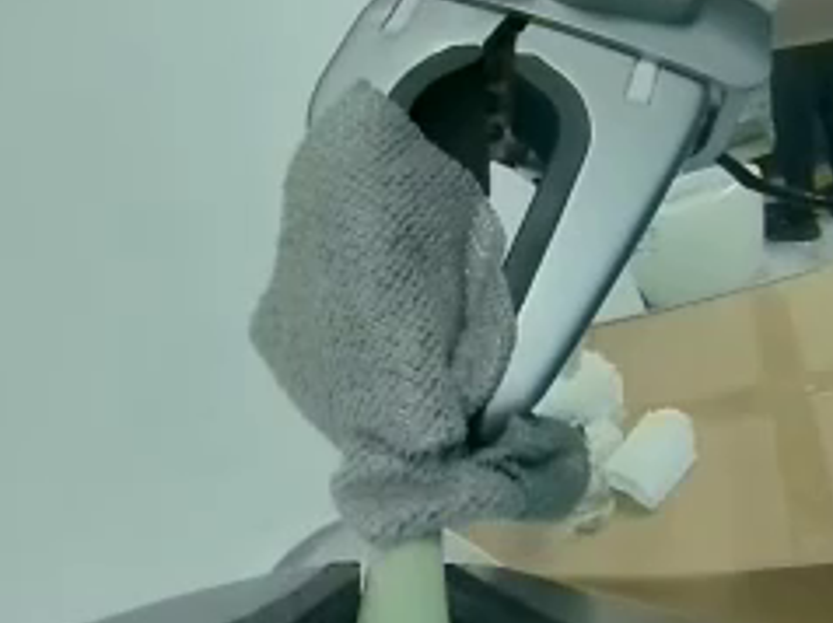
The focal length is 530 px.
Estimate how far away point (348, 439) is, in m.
0.10
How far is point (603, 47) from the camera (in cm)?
11.6
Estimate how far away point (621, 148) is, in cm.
11.1
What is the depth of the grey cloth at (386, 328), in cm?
11.3
